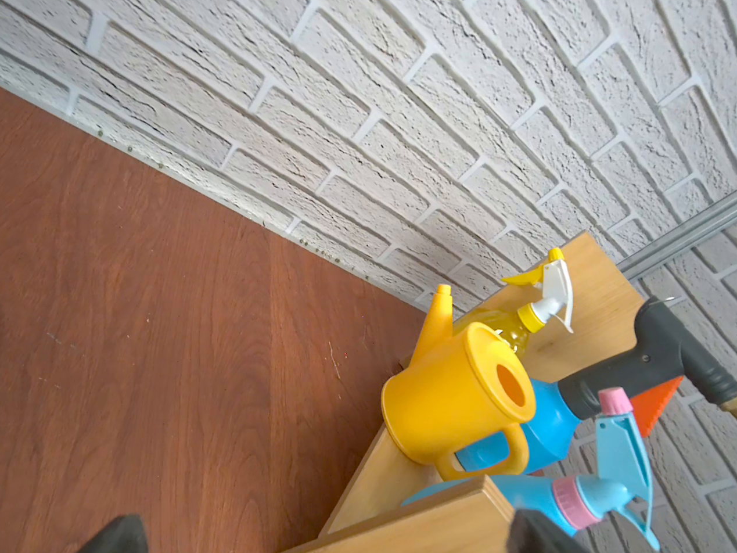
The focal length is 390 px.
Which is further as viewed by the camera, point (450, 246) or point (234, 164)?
point (450, 246)

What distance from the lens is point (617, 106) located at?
1.925 feet

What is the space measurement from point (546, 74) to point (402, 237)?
28.9 centimetres

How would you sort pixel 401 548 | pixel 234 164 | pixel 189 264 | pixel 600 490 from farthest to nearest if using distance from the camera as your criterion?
pixel 234 164, pixel 189 264, pixel 600 490, pixel 401 548

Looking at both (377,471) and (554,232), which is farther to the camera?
(554,232)

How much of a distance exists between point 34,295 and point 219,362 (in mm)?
168

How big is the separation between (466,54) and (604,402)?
40.7 centimetres

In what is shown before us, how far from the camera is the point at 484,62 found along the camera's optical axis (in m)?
0.514

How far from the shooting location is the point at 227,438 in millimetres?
351

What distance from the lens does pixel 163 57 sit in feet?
1.462

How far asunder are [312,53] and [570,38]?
309 millimetres

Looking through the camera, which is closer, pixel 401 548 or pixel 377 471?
pixel 401 548

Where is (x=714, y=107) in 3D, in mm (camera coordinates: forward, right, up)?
(611, 476, 217)

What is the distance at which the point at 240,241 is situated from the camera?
520mm

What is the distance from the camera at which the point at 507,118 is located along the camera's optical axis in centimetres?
57.2

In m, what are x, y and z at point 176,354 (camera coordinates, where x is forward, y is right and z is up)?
(0.363, -0.189, -0.072)

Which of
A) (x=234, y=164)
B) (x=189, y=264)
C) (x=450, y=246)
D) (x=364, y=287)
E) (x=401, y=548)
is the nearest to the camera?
(x=401, y=548)

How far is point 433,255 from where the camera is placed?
0.735 m

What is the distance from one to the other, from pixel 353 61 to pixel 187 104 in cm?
21.1

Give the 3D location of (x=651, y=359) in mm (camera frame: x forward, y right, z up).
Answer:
(376, 254, -72)

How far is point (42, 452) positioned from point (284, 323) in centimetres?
27.6

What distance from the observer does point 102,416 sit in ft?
0.944

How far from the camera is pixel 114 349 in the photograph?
1.062ft
